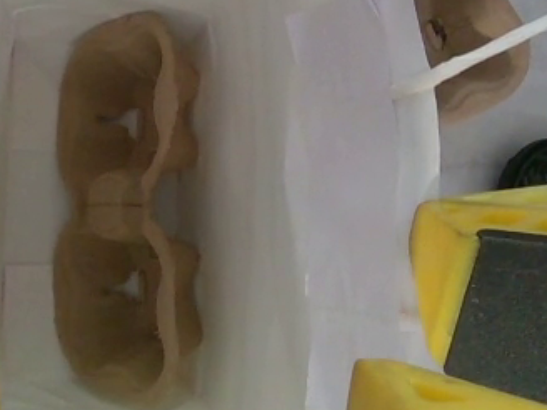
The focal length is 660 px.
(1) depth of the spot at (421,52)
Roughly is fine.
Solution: 18 cm
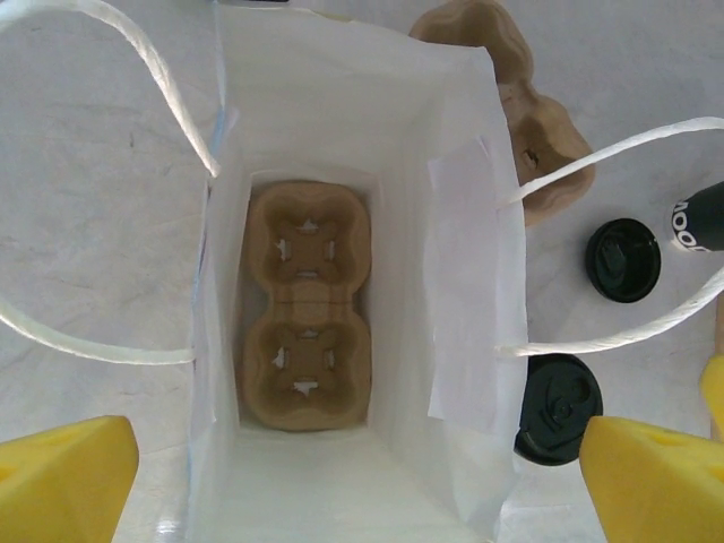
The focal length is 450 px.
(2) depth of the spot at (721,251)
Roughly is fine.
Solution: 52 cm
